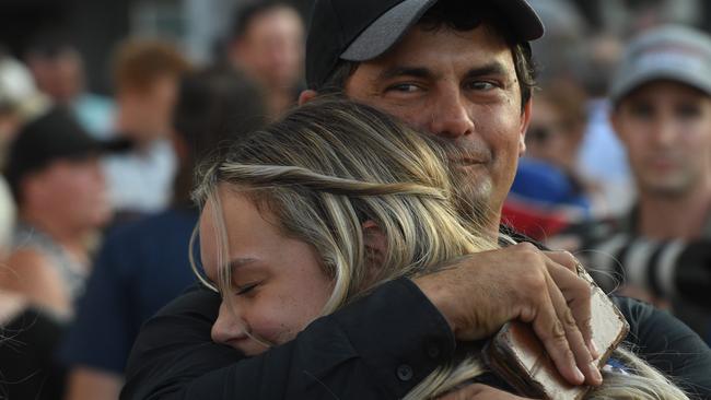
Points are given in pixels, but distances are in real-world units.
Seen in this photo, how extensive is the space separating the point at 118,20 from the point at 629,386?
1284 inches

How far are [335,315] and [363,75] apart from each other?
1.07 meters

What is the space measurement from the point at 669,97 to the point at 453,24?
4765mm

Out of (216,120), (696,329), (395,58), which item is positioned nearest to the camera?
(395,58)

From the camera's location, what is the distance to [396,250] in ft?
14.8

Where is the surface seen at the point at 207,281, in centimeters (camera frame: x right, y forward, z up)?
(-30, 518, -17)

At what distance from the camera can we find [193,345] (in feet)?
16.0

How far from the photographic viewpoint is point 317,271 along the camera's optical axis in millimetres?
4551

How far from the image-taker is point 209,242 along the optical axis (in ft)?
15.6

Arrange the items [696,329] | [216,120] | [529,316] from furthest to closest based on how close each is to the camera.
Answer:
1. [216,120]
2. [696,329]
3. [529,316]

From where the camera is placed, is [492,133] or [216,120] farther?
[216,120]

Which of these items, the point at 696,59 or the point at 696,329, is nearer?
the point at 696,329

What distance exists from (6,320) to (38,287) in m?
2.43

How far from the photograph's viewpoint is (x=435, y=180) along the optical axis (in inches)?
187

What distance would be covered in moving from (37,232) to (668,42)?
3.05 meters

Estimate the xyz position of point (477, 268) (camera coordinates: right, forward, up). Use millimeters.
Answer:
(209, 4355, -117)

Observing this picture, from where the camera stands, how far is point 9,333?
8.10 meters

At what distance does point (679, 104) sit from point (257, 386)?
573cm

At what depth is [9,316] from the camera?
820cm

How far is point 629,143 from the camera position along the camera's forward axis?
9891mm

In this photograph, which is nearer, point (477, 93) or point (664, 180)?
point (477, 93)

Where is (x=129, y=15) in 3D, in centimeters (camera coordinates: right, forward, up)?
(-322, 3628, 263)

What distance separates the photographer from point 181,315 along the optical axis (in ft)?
16.9
